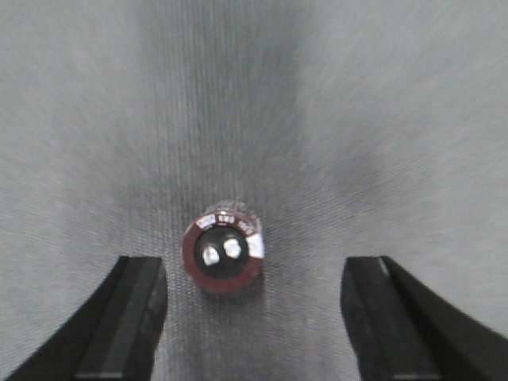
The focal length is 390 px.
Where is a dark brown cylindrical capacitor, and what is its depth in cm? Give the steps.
Position in the image: (223, 250)
Edges: (198, 217), (251, 279)
Size in the image = sqrt((251 - 198)**2 + (279 - 217)**2) = 82 px
Physical size ~ 3.2 cm
Depth = focal length * physical size / size in the image = 390 * 3.2 / 82 = 15.2 cm
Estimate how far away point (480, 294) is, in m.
0.19
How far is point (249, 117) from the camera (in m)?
0.19
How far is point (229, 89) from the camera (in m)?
0.19
